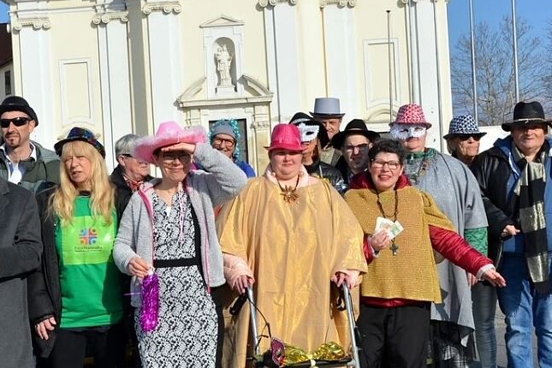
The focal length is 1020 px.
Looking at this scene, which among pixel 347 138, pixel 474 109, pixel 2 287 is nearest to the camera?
pixel 2 287

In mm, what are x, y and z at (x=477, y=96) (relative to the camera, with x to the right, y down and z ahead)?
(12429, -5394, 63952)

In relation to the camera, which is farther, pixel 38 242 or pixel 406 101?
pixel 406 101

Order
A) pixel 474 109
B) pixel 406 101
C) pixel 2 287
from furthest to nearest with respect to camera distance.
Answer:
pixel 474 109 > pixel 406 101 > pixel 2 287

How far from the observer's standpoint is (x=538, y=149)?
24.7 ft

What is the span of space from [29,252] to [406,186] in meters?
2.54

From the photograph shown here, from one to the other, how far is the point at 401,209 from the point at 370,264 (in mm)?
419

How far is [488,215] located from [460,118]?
4.25 feet

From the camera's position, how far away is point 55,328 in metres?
5.92

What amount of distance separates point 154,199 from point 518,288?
2.97 metres

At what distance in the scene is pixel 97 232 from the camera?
604 cm

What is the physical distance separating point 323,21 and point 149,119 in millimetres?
7804

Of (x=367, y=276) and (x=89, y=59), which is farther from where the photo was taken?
(x=89, y=59)

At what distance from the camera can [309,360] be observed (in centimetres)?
562

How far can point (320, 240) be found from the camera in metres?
6.06

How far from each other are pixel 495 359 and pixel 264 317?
253 centimetres

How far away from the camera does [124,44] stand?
1576 inches

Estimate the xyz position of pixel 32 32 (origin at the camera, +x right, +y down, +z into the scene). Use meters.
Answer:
(-9.65, -6.02, 40.01)

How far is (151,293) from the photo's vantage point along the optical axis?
5.78 meters

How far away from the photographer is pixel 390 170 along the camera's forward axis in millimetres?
6655

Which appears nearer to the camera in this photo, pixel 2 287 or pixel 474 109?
pixel 2 287

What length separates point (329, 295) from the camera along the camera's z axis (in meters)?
6.11

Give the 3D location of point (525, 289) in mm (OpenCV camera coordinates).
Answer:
(1801, 765, 7457)
